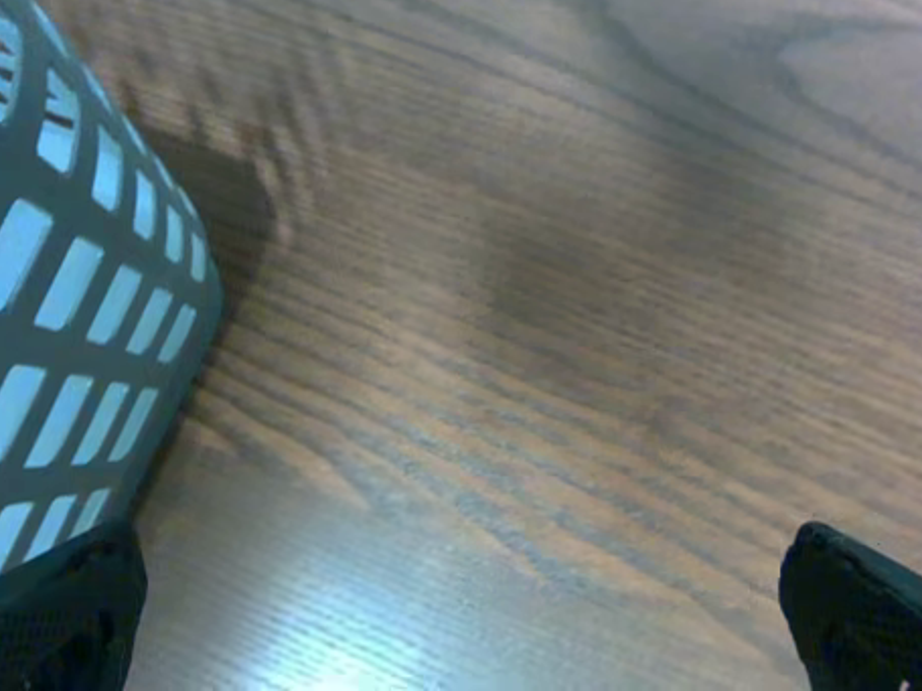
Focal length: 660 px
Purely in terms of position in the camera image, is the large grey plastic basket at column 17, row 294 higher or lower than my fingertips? higher
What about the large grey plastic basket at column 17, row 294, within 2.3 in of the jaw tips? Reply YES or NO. NO
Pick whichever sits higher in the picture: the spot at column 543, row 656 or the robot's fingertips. the robot's fingertips
